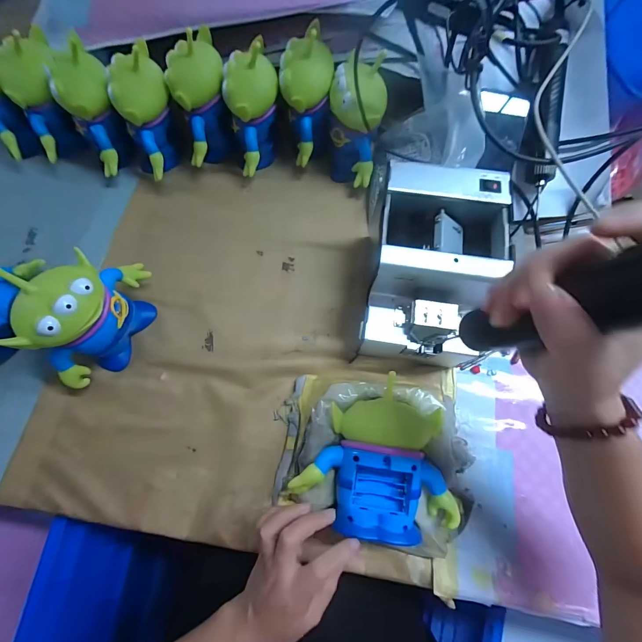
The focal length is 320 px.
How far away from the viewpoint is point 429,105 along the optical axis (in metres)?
0.406

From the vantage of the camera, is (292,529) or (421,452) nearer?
(292,529)

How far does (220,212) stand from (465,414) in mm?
440

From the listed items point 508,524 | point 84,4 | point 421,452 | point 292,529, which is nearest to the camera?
point 292,529

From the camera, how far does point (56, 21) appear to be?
1.845 ft

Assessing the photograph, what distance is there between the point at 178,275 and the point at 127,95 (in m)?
0.235

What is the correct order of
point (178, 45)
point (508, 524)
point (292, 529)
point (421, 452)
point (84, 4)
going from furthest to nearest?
point (84, 4) → point (178, 45) → point (508, 524) → point (421, 452) → point (292, 529)

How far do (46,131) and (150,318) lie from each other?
33.2cm

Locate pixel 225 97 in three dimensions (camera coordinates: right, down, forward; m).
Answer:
(-0.127, -0.297, 0.421)

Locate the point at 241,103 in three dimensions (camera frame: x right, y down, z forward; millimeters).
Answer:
(-101, -277, 404)

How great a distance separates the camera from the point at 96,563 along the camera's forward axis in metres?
0.441

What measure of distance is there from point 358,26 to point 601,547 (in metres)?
0.631

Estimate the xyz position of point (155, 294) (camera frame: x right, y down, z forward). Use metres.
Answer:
(-0.221, -0.035, 0.423)

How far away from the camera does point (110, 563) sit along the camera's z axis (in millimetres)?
473

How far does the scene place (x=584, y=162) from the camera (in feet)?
1.337

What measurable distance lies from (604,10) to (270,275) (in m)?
0.552

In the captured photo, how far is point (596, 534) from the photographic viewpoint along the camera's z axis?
0.803 feet

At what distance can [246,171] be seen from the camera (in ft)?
1.528

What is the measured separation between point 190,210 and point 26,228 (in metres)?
0.238

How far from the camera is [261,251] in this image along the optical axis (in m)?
0.455

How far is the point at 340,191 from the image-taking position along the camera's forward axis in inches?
19.46

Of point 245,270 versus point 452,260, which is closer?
point 452,260
